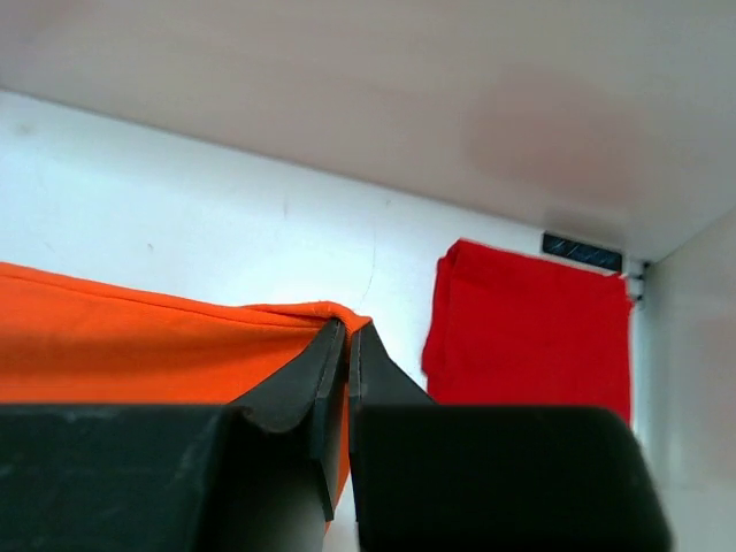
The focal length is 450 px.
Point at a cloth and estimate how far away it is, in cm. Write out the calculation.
Position in the image: (527, 330)
Opposite edges: (431, 319), (628, 339)
Span in pixels = √((628 − 431)² + (339 − 319)²) = 198 px
Real span ≈ 23.3 cm
Depth = focal length × real span ÷ span in pixels = 450 × 23.3 ÷ 198 = 53.0 cm
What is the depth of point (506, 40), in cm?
38.1
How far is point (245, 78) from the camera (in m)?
0.48
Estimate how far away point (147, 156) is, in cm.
60.4
